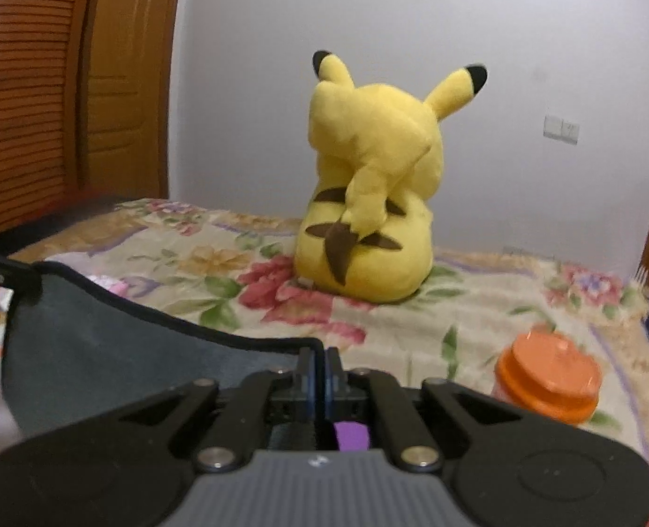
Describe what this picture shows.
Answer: A yellow Pikachu plush toy sits facing away on a bed, with an orange-lidded container nearby and a black gripper in the foreground.
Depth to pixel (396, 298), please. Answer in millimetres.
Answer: Around 559 mm.
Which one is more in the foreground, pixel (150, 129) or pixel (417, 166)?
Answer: Pixel (417, 166) is closest.
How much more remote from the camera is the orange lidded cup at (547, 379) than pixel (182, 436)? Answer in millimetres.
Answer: Looks like 107 mm.
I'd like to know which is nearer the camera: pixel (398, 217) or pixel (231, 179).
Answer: It looks like pixel (398, 217) is nearer.
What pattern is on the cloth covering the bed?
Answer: It has a floral pattern with red and pink flowers and green leaves.
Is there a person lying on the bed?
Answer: No, nobody is there.
